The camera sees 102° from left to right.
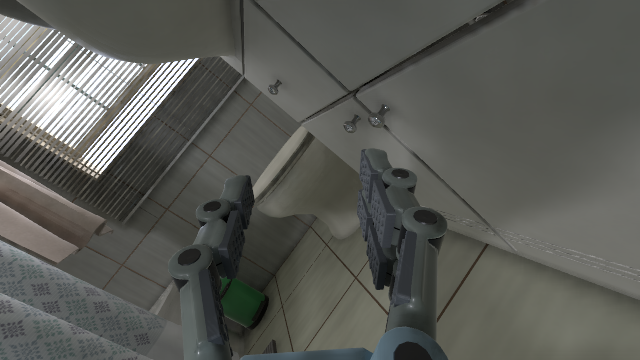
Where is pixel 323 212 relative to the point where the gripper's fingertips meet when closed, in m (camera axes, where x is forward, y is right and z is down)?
(0.917, 0.022, 0.125)

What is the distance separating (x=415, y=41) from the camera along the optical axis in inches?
7.53

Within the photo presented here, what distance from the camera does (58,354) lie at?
0.568m

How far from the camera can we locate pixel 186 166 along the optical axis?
1.288m

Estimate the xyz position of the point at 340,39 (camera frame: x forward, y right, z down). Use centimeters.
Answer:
(24.7, 1.9, -13.3)

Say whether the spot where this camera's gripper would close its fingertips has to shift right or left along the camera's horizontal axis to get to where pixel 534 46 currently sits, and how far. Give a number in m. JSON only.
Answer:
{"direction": "right", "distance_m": 0.124}

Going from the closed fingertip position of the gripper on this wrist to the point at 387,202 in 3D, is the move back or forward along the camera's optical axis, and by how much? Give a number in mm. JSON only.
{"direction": "back", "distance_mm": 46}

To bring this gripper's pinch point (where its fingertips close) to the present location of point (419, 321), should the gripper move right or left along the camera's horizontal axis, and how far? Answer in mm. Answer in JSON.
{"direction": "right", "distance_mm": 32}

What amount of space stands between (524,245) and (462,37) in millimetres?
361

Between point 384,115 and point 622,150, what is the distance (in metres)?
0.203

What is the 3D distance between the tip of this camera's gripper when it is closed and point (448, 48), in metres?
0.141

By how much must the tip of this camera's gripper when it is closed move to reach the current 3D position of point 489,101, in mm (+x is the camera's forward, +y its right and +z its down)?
(50, 135, -66)

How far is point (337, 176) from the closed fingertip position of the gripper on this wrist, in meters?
0.865

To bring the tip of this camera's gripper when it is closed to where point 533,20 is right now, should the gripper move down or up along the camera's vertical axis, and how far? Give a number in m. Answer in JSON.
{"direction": "up", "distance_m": 0.088}

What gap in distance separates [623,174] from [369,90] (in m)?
0.213

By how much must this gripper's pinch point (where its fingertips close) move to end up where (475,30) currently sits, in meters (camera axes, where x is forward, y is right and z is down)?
(0.012, 0.102, -0.097)

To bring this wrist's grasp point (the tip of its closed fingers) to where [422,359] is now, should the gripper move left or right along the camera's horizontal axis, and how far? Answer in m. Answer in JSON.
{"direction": "right", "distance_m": 0.028}

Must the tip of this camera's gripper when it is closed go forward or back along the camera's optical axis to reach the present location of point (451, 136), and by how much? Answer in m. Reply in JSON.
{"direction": "forward", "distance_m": 0.122}

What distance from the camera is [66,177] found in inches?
44.72

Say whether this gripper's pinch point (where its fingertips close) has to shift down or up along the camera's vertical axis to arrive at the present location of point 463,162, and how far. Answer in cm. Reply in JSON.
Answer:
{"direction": "up", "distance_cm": 2.7}
